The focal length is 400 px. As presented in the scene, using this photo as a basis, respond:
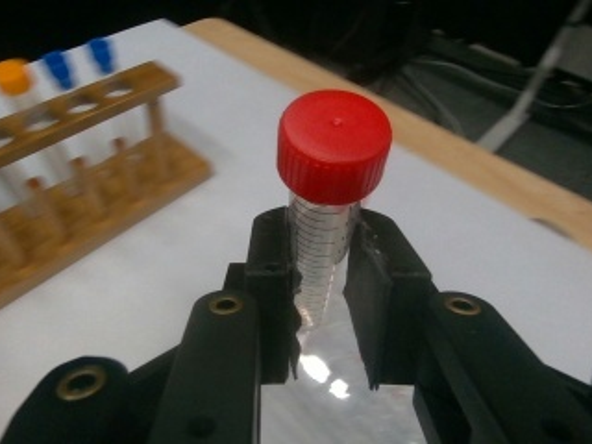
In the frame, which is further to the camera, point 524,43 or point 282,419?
point 524,43

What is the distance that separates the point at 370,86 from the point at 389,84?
90mm

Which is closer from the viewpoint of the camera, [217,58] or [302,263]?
[302,263]

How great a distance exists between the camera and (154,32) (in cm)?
53.2

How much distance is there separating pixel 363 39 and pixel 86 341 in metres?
1.494

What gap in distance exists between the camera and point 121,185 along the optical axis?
0.323 meters

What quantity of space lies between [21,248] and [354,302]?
0.274 metres

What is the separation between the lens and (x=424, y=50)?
74.94 inches

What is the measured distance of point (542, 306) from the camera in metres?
0.310

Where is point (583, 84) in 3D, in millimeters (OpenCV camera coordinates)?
(1237, -594, 1766)

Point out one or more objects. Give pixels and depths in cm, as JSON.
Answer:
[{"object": "red-capped tube", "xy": [324, 197], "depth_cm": 6.3}]

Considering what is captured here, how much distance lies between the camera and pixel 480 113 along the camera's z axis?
1.648m

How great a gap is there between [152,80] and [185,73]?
183mm

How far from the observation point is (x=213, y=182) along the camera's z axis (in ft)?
1.179

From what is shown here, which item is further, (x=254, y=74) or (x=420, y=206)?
(x=254, y=74)

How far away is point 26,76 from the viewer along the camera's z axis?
226 mm

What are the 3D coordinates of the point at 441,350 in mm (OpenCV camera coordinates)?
(23, 20, 64)

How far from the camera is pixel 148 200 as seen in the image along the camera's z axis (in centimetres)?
31.7
